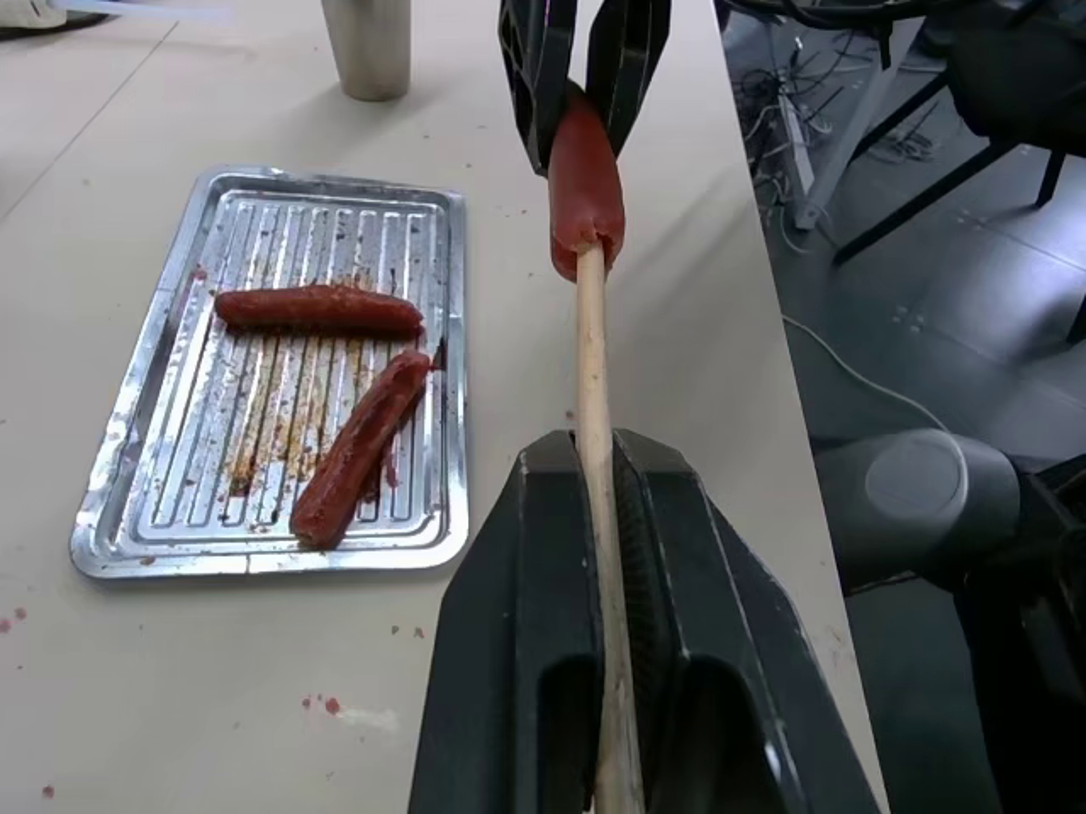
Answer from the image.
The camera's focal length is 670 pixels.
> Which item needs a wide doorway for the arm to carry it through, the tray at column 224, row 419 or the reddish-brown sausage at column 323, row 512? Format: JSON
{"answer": "the tray"}
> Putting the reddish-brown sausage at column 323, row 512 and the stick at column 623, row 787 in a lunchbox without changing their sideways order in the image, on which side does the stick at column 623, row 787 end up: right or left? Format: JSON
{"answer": "right"}
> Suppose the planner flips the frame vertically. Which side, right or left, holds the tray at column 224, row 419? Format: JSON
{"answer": "left"}
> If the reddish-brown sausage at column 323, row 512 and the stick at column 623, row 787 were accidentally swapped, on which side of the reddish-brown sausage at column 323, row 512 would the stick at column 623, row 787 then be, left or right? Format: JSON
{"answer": "left"}
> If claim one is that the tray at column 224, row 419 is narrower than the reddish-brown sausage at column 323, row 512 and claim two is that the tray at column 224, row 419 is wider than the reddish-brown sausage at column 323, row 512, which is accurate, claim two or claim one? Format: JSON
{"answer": "claim two"}
